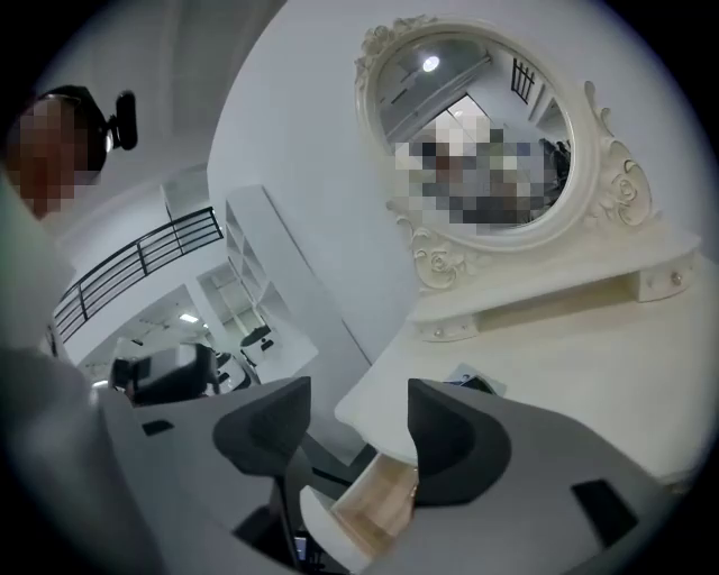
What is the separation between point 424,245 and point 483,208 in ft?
0.623

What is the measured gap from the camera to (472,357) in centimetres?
32.1

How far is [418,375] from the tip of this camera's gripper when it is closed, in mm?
343

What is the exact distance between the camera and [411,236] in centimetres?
48.0

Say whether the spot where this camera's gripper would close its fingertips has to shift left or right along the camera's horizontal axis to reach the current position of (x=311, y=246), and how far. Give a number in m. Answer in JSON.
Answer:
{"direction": "left", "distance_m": 0.243}

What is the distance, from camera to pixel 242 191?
884 mm

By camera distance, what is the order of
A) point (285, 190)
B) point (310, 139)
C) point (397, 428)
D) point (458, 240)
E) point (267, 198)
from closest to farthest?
point (397, 428) < point (458, 240) < point (310, 139) < point (285, 190) < point (267, 198)

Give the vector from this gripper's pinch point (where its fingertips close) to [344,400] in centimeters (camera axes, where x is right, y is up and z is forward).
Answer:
(-2.6, -24.7, 32.8)

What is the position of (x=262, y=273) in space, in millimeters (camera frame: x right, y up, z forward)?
(-657, 143, 1103)

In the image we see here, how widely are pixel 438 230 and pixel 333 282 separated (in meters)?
0.659

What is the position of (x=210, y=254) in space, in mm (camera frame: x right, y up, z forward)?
(-2419, 659, 2293)

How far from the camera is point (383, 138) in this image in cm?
38.8

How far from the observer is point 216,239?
245.8 centimetres

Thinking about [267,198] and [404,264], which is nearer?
[404,264]

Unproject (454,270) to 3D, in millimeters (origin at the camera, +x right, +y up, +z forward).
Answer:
(276, 67, 438)

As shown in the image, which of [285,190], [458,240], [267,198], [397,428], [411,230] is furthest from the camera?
[267,198]

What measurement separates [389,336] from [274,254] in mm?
797

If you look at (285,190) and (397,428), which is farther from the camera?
(285,190)

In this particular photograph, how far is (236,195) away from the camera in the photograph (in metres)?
0.858

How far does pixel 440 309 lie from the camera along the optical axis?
1.371 ft

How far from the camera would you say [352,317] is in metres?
1.003

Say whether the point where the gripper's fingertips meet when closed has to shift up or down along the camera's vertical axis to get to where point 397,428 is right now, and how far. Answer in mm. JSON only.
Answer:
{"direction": "down", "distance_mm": 203}

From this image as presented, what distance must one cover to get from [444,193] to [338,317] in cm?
88.1

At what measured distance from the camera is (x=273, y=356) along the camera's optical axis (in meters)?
1.470

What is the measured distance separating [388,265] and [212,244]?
315.5cm

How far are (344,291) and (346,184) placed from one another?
531 millimetres

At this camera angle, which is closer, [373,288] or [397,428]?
[397,428]
